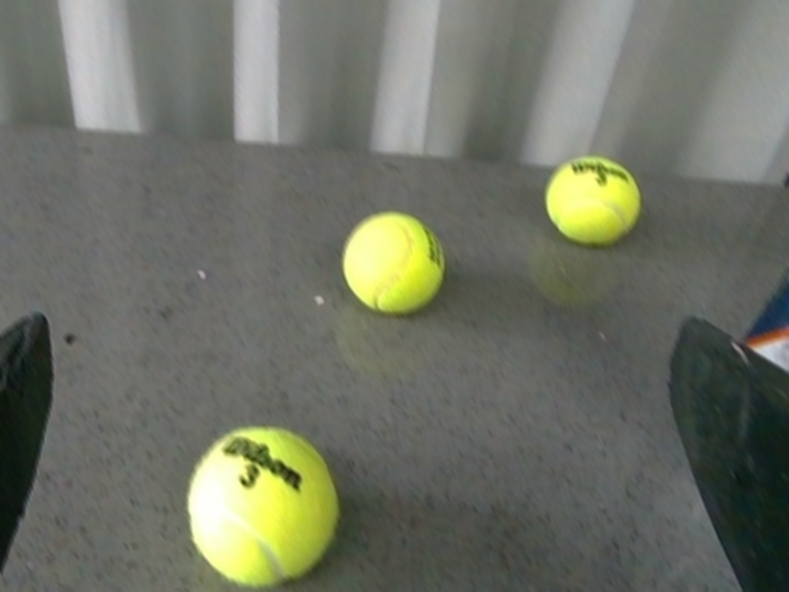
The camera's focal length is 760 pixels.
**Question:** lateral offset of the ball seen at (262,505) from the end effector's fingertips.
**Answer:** left 1.9 cm

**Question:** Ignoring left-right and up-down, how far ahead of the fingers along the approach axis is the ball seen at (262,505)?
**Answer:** 13.6 cm

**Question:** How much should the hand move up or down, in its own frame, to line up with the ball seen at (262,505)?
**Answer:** down 21.1 cm

